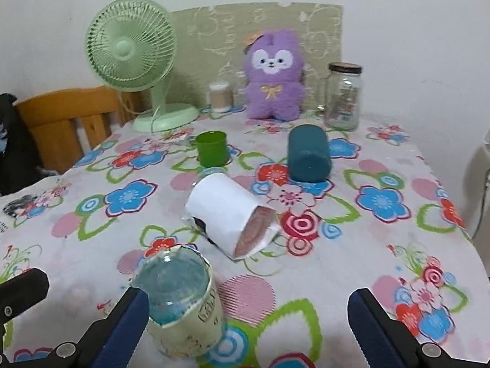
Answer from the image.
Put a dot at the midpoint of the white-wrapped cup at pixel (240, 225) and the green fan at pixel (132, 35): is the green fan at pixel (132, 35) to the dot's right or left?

left

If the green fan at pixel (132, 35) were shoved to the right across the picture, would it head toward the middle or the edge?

the middle

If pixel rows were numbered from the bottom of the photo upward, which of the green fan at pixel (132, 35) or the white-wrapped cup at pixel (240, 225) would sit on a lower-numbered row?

the white-wrapped cup

